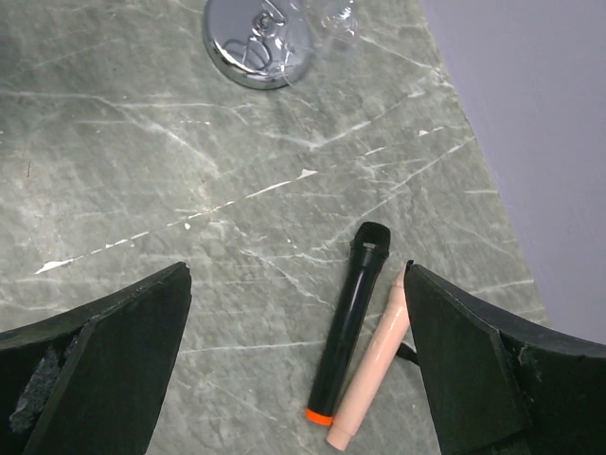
If the gripper is at the image centre, which way, left or right, must it move in the image to reach the peach-coloured microphone seen at [394, 324]?
A. right
B. left
A

To line up the gripper with the peach-coloured microphone seen at [394, 324], which way, right or left, should the gripper be moved in the camera's view?
A. left
B. right
B

